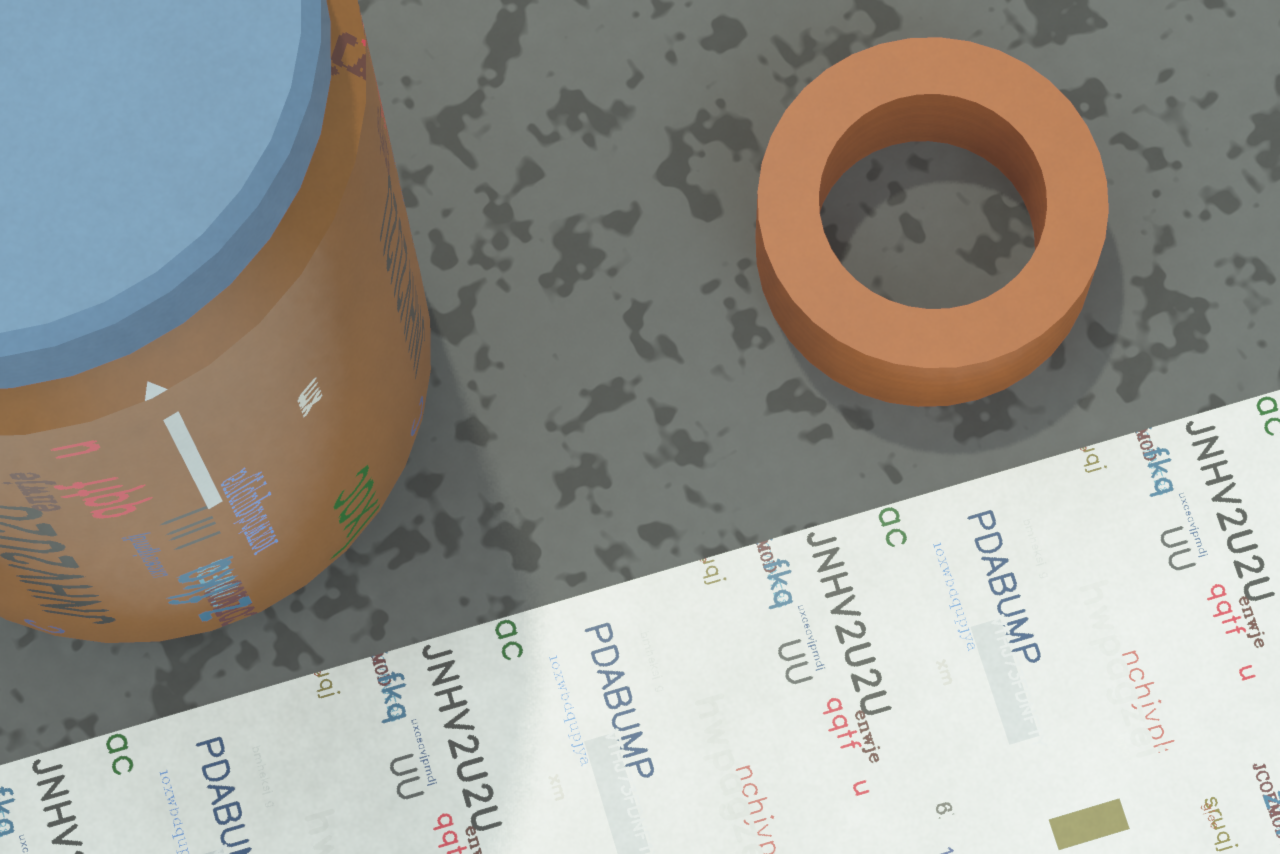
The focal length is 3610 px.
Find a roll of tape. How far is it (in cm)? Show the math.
Position in the image: (964, 115)
Edge pixels: (868, 395), (985, 46)
Size in pixels = sqrt((985 - 868)**2 + (395 - 46)**2) = 368 px
True size ~ 5.2 cm
Distance = focal length * true size / size in pixels = 3610 * 5.2 / 368 = 51.0 cm
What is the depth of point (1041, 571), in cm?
51.1
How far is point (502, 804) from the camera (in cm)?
50.3
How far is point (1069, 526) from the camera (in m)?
0.512
